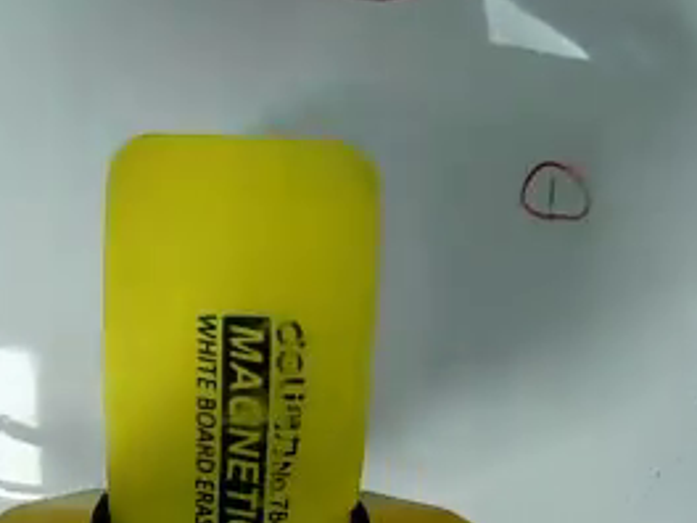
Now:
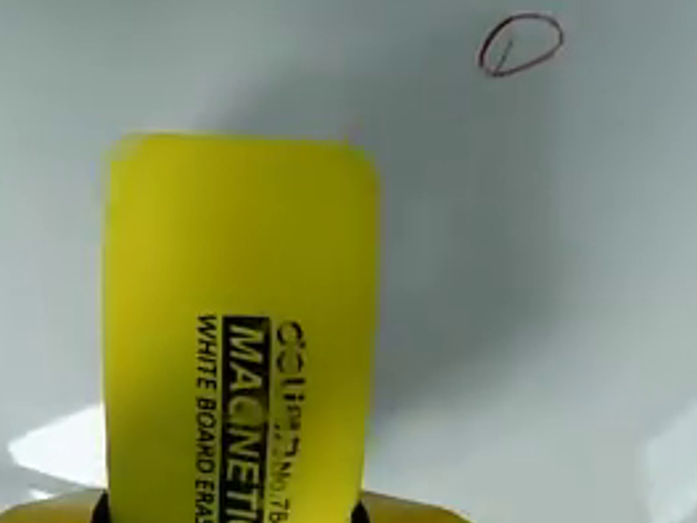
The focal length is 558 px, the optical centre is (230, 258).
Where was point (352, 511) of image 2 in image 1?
on the gripper
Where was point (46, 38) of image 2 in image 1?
out of view
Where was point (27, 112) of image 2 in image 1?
out of view
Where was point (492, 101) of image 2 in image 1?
hidden
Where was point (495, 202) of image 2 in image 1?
hidden
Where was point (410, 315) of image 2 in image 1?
out of view
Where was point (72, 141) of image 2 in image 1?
out of view
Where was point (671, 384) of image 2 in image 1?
out of view
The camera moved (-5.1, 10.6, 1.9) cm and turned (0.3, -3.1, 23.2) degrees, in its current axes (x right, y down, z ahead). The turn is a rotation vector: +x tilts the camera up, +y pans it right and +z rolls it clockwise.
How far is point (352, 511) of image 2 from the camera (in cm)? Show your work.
Match in image 1: it moves with the camera, so can't triangulate
Depth ≈ 8.9 cm
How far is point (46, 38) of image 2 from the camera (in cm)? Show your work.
Match in image 1: out of view, so can't triangulate
Depth ≈ 17.2 cm
